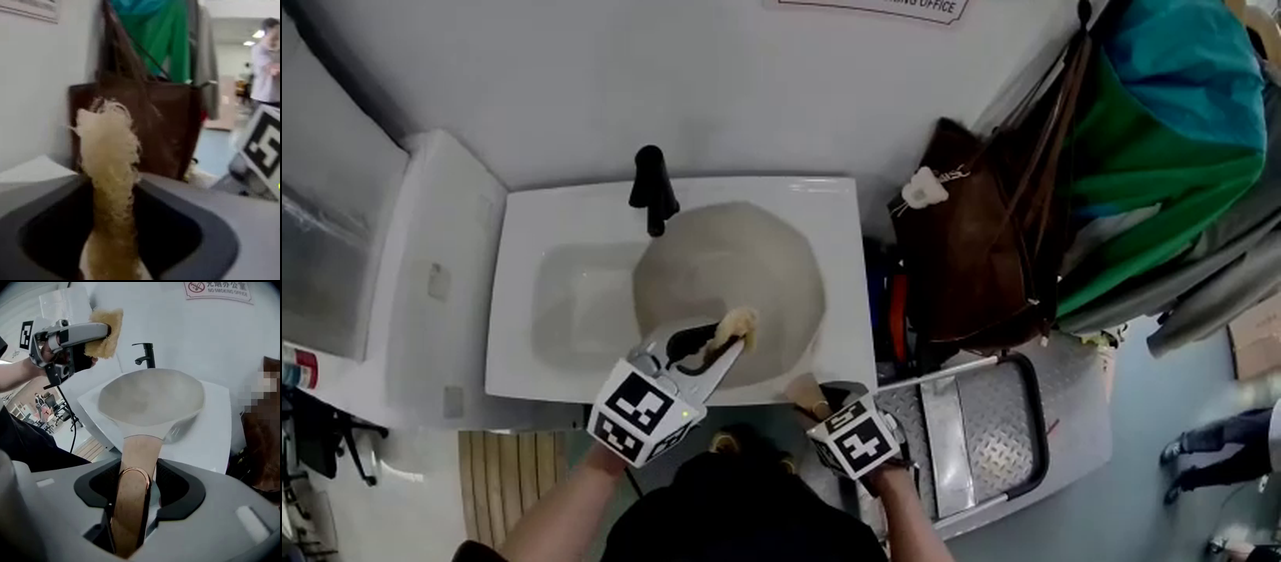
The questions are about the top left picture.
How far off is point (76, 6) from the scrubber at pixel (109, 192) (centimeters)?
~55.7 centimeters

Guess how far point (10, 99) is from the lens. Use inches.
~14.0 inches

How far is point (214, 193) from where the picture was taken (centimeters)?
~9.2 centimeters

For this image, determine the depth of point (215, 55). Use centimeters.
~94.1 centimeters

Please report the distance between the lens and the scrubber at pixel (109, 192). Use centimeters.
~10.7 centimeters

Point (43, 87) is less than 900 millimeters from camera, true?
Yes

